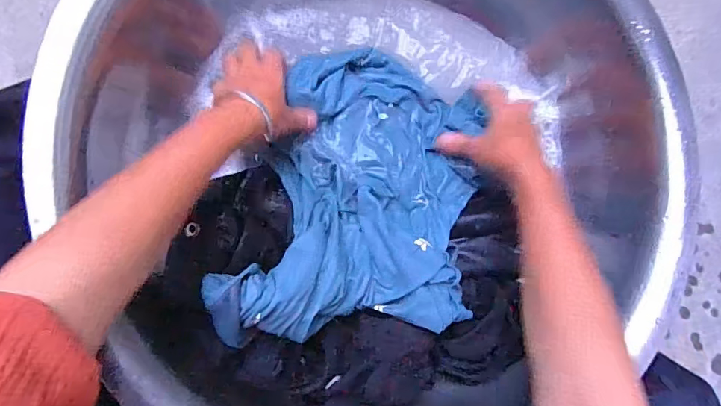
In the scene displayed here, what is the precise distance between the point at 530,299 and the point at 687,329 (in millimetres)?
626

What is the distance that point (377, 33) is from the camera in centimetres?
52.5

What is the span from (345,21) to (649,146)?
343 millimetres

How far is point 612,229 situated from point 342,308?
0.958 feet

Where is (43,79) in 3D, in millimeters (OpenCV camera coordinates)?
(-231, -90, 338)

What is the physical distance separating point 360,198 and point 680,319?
677 mm

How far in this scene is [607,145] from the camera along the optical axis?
0.50 metres

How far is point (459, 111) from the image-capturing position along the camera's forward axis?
530 mm

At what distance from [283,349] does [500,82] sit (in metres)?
0.37

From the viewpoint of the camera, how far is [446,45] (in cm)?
53.5

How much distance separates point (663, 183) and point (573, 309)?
188 mm

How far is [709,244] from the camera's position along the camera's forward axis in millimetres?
829

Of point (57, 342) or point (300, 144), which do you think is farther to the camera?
point (300, 144)

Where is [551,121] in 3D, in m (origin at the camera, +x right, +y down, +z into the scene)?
(0.220, -0.094, 0.533)

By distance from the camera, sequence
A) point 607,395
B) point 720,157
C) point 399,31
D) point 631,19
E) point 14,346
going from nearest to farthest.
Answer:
1. point 14,346
2. point 607,395
3. point 631,19
4. point 399,31
5. point 720,157

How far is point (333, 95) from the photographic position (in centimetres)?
49.6

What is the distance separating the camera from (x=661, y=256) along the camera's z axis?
428 mm

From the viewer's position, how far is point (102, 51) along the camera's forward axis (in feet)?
1.20

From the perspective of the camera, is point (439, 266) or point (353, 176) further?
point (353, 176)

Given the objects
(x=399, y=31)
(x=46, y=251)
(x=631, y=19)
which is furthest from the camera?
(x=399, y=31)

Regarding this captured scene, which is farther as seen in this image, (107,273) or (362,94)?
(362,94)

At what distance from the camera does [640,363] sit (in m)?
0.41

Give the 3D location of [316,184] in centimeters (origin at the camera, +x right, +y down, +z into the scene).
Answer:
(-4.5, -1.9, 47.4)
